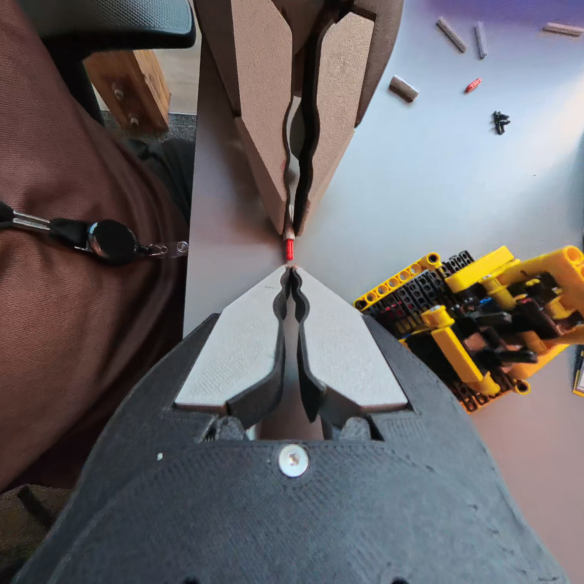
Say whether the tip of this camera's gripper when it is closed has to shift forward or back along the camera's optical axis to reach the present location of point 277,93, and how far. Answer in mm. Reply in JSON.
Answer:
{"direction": "back", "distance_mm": 40}

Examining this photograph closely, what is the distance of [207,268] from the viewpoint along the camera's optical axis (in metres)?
0.150

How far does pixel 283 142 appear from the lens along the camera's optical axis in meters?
0.123

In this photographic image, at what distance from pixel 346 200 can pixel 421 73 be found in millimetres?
144

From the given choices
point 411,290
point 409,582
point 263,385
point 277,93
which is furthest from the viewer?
point 411,290

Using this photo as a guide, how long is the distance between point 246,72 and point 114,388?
0.728ft

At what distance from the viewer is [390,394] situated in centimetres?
6.7

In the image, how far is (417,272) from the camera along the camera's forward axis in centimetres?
14.9

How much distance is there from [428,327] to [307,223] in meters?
0.096

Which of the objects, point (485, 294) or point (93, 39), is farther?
point (93, 39)

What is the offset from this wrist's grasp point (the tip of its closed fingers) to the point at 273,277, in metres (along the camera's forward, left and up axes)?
(-0.032, 0.009, -0.007)

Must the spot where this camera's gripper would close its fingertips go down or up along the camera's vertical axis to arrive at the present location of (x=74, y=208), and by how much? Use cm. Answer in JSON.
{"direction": "up", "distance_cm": 4.2}

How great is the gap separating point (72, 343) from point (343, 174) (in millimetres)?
214

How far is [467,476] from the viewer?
0.051 meters

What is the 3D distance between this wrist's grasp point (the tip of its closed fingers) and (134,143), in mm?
394

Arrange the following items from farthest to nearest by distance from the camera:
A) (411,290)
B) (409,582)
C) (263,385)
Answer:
(411,290)
(263,385)
(409,582)

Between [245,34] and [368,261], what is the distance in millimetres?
126

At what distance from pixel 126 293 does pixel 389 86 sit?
26.6 cm

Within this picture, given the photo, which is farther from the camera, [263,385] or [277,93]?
[277,93]

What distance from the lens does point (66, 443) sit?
194mm

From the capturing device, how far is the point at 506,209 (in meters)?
0.183

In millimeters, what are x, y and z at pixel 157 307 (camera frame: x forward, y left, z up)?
(204, 112, -13)

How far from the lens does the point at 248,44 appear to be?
0.102m

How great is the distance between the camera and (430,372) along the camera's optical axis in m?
0.073

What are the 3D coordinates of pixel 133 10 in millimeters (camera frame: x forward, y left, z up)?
(254, 164, 291)

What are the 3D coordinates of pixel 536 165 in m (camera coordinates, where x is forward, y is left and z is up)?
(0.195, -0.195, 0.101)
